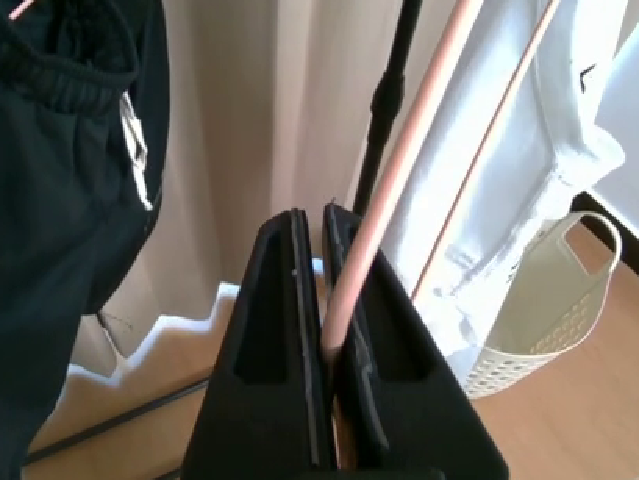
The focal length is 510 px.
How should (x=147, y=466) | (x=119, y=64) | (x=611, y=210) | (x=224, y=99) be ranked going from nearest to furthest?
(x=119, y=64) → (x=224, y=99) → (x=147, y=466) → (x=611, y=210)

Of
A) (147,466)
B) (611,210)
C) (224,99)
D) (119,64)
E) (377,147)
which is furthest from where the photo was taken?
(611,210)

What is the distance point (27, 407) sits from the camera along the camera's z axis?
484 millimetres

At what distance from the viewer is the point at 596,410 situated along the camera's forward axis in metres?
1.261

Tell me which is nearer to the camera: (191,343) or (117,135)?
(117,135)

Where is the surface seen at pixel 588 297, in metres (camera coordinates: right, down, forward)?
(0.561, 0.122, 1.117)

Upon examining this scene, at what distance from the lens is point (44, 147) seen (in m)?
0.344

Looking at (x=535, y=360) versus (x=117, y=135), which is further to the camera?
(x=535, y=360)

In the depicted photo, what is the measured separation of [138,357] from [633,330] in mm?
1292

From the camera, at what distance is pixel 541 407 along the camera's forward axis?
1.254m

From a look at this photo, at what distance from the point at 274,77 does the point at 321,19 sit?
0.139 meters

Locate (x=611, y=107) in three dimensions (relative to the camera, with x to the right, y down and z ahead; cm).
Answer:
(76.4, -34.9, 141.3)

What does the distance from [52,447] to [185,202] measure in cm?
62.8

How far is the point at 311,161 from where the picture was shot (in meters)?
1.127

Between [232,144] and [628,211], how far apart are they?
3.737 ft

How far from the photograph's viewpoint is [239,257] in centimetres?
121.1

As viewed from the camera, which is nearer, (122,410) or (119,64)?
(119,64)

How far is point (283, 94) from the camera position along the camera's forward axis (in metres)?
0.836

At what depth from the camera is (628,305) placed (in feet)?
4.829

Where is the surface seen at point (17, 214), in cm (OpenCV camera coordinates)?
(-21.3, -1.8, 34.2)

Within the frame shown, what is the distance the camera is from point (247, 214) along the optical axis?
1.085 metres

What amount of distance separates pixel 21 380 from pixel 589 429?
123.3 centimetres

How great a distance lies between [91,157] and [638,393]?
1395mm
